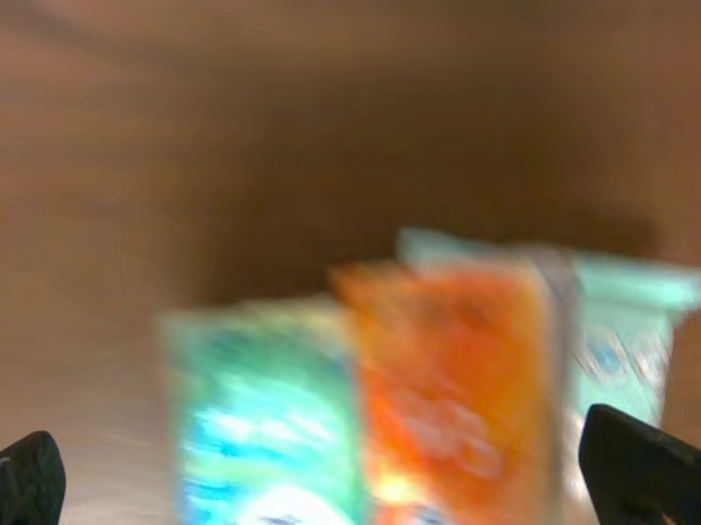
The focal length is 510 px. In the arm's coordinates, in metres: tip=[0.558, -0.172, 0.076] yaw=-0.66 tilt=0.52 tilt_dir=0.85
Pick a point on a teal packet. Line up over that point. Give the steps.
Teal packet: at (265, 438)
Going straight down, the gripper lands at: (299, 416)
Gap right in the image ≈ -0.010 m
Gap up in the image ≈ -0.007 m
Image right, in the arm's axes = (cos(yaw), sin(yaw)) = (cos(-0.66), sin(-0.66)) = (0.790, -0.613)
Image up, in the arm's axes = (-sin(yaw), cos(yaw)) = (0.613, 0.790)
Move = gap right × image right + gap up × image up = -0.010 × (0.790, -0.613) + (-0.007) × (0.613, 0.790) = (-0.012, 0.001) m
New position = tip + move = (0.558, -0.172) + (-0.012, 0.001) = (0.546, -0.171) m
Distance to move = √((-0.012)² + 0.001²) = 0.012 m
Lined up to begin with (within 0.02 m)? 0.012 < 0.02, so yes
